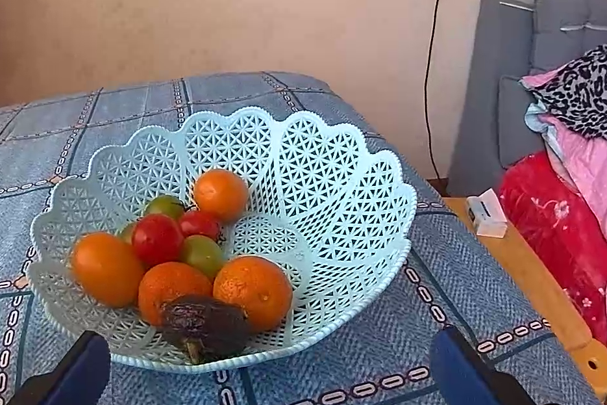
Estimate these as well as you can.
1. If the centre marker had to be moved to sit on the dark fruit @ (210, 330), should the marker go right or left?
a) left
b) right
a) left
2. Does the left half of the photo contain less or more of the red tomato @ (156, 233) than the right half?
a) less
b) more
b) more
